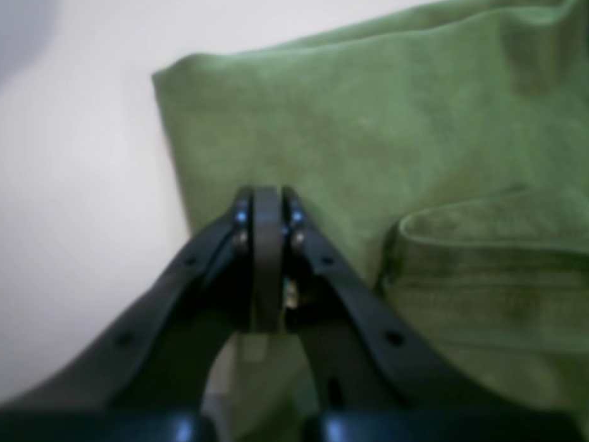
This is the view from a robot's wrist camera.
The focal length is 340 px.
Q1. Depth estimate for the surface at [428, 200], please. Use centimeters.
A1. 15 cm

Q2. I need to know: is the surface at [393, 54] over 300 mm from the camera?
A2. No

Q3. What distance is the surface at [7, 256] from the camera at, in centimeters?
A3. 14 cm

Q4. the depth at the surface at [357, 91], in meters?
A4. 0.15 m

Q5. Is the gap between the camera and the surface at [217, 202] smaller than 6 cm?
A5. No

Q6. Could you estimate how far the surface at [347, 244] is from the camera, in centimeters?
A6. 14 cm

